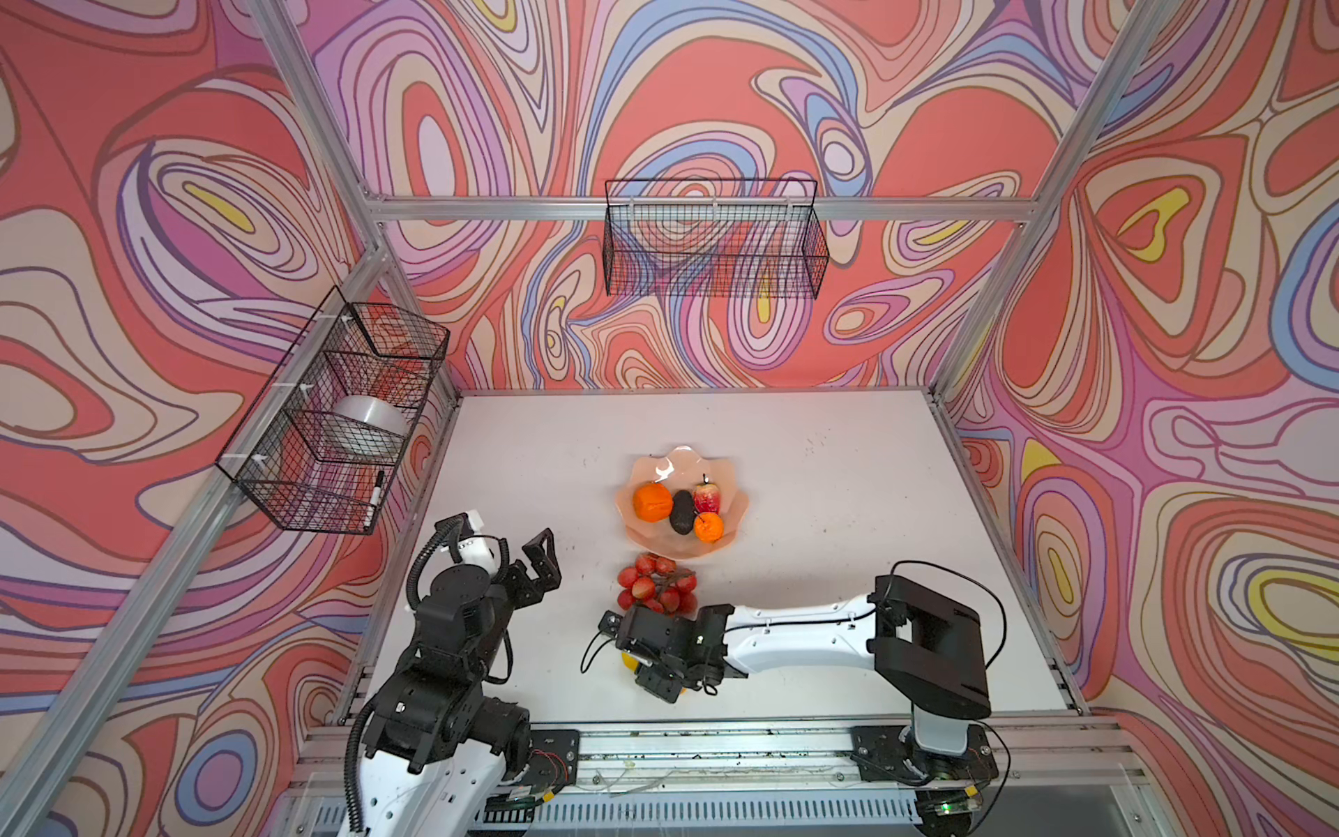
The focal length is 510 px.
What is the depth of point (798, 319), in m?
1.144
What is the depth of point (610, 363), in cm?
121.7
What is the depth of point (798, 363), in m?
1.229
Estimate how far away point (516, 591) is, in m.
0.626
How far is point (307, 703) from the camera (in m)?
0.769
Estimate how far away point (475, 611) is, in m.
0.504
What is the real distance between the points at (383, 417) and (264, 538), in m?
0.223
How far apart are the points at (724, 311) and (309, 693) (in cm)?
100.4
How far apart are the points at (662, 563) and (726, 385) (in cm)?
55.0
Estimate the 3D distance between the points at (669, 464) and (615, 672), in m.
0.404
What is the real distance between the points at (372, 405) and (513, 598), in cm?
38.4
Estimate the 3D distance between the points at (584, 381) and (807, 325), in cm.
54.3
